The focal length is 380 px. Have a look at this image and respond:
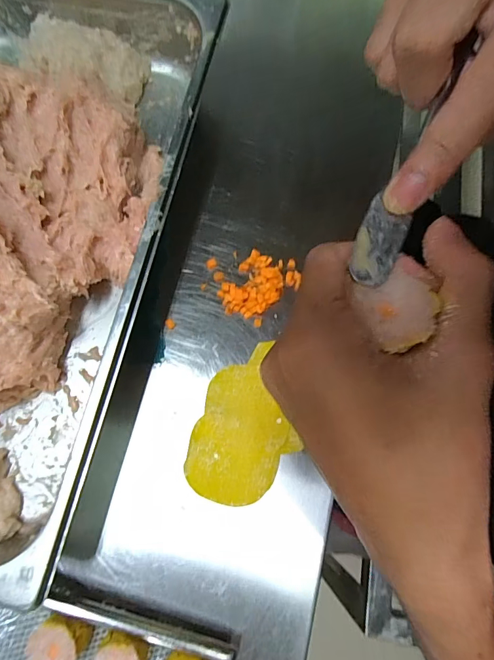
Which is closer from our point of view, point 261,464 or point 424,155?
point 424,155

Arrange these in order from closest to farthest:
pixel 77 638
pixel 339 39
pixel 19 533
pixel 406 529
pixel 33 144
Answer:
pixel 406 529
pixel 77 638
pixel 19 533
pixel 33 144
pixel 339 39

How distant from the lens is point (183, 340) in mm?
349

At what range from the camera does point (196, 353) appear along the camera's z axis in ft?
1.145

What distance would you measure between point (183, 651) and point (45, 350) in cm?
25.2

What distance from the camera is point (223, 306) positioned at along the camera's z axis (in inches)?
14.06

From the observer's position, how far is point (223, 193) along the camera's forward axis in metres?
0.396

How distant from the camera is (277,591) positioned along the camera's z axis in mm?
299

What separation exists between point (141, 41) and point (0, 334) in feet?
1.131

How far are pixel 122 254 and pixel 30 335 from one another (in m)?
0.101

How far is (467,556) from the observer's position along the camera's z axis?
0.470ft

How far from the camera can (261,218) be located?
39.2 centimetres

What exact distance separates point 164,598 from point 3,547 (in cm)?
13.0

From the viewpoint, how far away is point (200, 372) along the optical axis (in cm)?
34.6

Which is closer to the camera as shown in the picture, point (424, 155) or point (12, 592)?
point (424, 155)

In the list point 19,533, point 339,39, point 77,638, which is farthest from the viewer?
point 339,39

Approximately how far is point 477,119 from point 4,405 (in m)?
0.363

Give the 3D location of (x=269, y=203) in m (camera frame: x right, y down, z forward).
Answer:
(0.019, -0.124, 0.396)

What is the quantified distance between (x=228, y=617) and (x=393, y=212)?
30.9 centimetres

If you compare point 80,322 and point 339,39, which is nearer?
point 80,322

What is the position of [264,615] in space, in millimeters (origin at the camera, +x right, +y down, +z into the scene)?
(12, 224, 292)

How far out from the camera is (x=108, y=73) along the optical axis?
0.388 meters

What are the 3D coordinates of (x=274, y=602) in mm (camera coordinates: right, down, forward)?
(20, 216, 295)
